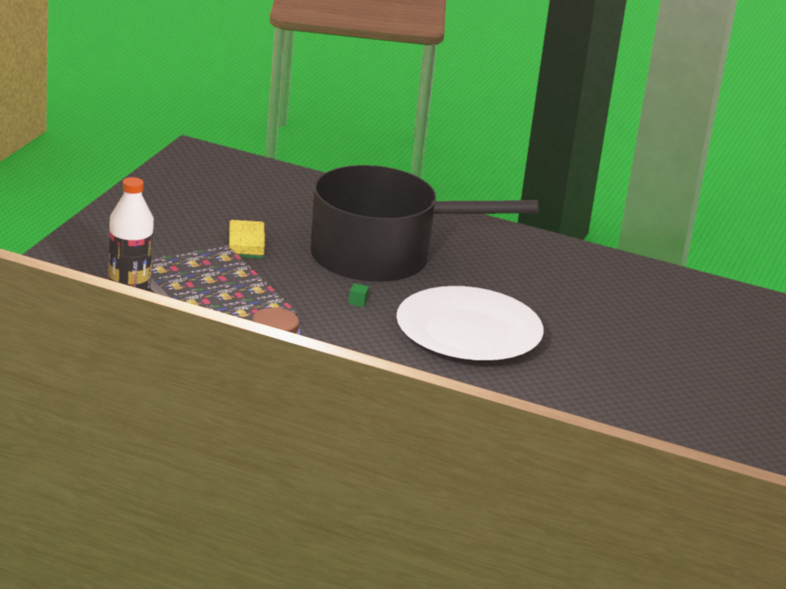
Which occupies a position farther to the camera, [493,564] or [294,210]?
[294,210]

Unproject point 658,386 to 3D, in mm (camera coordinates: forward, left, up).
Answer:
(2936, -401, -139)

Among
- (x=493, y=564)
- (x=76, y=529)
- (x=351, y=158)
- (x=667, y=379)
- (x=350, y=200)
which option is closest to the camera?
(x=493, y=564)

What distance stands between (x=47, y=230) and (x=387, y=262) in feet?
5.895

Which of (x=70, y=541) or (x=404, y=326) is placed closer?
(x=70, y=541)

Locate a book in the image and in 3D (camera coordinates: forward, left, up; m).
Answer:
(214,282), at (3.037, 0.278, 0.019)

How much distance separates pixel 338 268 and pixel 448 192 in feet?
6.601

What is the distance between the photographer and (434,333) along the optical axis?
3.002 metres

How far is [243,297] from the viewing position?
118.31 inches

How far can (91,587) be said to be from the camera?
2.662 meters

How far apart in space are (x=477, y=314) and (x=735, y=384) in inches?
16.40

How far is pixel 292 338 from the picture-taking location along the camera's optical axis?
7.782 feet

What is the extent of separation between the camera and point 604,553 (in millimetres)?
2322

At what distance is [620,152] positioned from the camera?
5.467 m

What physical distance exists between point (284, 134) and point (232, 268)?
2298 mm

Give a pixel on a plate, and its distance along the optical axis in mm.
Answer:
[470,323], 3043 mm

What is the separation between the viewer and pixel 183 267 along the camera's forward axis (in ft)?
10.075

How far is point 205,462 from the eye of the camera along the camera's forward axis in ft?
8.183

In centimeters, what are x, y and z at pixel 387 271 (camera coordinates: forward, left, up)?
(313.5, 0.9, 3.6)
